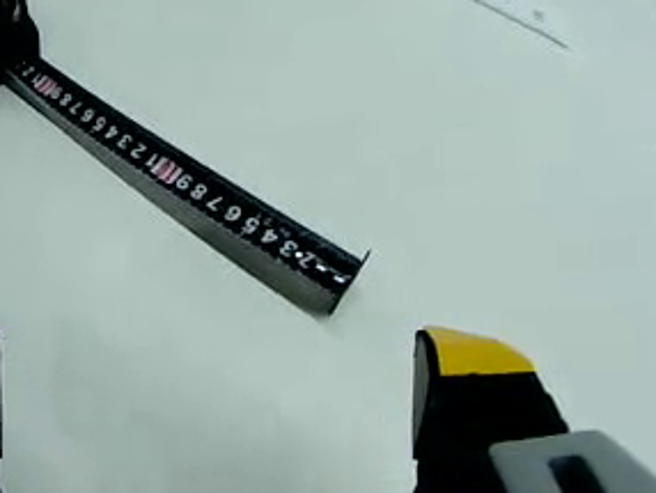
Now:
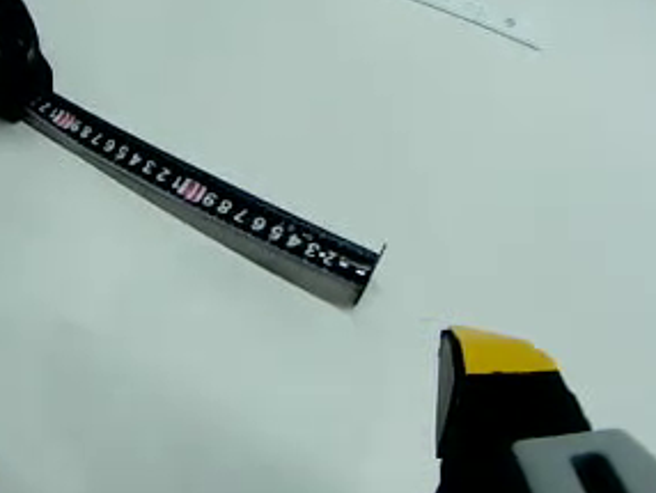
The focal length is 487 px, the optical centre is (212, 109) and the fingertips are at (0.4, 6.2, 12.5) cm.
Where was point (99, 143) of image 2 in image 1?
[78, 112]
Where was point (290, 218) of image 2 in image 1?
[267, 211]
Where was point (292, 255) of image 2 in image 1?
[265, 252]
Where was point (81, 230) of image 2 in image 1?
[56, 207]
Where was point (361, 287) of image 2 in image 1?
[337, 296]
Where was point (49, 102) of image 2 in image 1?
[33, 66]
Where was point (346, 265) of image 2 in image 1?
[323, 269]
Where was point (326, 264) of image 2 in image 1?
[302, 266]
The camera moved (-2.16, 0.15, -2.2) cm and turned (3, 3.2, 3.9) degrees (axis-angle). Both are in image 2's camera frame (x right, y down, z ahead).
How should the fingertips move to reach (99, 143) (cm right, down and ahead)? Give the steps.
Same point in image 1: (78, 112)
Lens distortion: small
Corrected for the turn = (78, 112) rotated by (-3, -3.2, -3.9) degrees = (49, 148)
Shift in x = 49 - 99 = -50 px
Pixels from centre = 49 - 212 = -163 px
Depth = (focal length * move right - pixels from centre * move ahead) / shift = (487 * (-2.16) - (-163) * (-2.2)) / (-50) = (-1051.92 - 358.6) / (-50) = -1410.52 / (-50) = 28.2 cm
Right of the camera = (x - centre x) * depth / focal length = (99 - 212) * 28.2 / 487 = -6.5 cm
Down from the camera = (y - centre y) * depth / focal length = (143 - 109) * 28.2 / 487 = 2.0 cm
From the fingertips = (right, down, depth) - fingertips = (-6.5, 2.0, 28.2) - (0.4, 6.2, 12.5) = (-6.9, -4.2, 15.7) cm
Is that point where the fingertips would close? no
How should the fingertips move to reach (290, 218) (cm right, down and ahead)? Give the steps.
Same point in image 1: (267, 211)
Lens distortion: small
Corrected for the turn = (267, 211) rotated by (-3, -3.2, -3.9) degrees = (248, 234)
Shift in x = 248 - 290 = -42 px
Pixels from centre = 248 - 212 = 36 px
Depth = (focal length * move right - pixels from centre * move ahead) / shift = (487 * (-2.16) - 36 * (-2.2)) / (-42) = (-1051.92 - (-79.2)) / (-42) = -972.72 / (-42) = 23.2 cm
Right of the camera ~ 3.8 cm
Down from the camera ~ 5.3 cm
From the fingertips = (right, down, depth) - fingertips = (3.8, 5.3, 23.2) - (0.4, 6.2, 12.5) = (3.4, -0.9, 10.7) cm
Is that point where the fingertips would close? no
